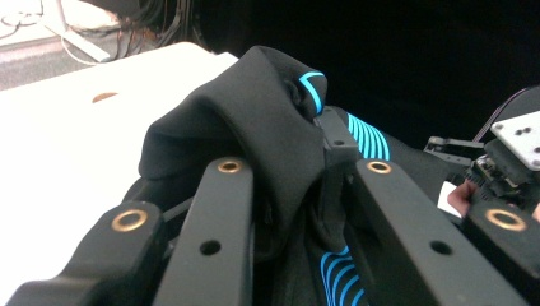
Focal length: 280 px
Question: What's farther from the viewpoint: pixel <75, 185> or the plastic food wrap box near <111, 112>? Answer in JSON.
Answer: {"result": null}

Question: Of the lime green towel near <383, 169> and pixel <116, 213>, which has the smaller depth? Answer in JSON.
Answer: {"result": null}

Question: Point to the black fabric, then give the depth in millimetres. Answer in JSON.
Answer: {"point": [255, 109], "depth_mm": 92}

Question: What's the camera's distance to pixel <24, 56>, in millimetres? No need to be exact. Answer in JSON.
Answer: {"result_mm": 1402}

